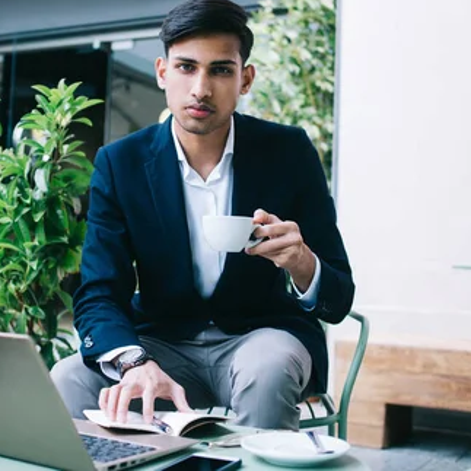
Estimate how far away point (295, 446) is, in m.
0.98
